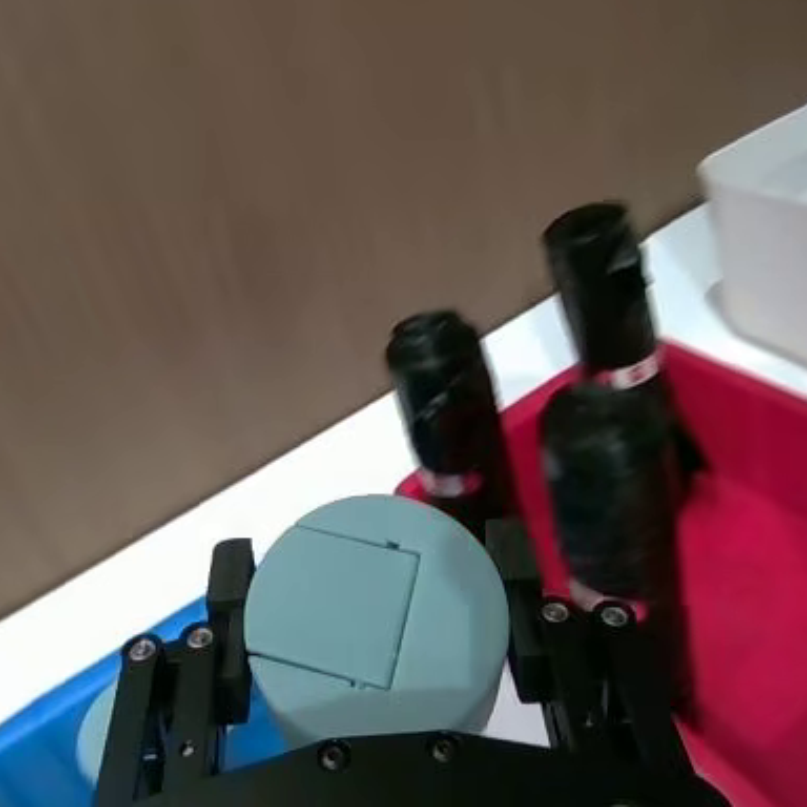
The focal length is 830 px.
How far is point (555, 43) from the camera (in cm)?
57.5
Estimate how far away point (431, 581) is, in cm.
16.0
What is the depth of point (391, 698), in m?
0.150
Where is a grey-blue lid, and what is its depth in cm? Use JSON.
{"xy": [379, 602], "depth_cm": 15.9}
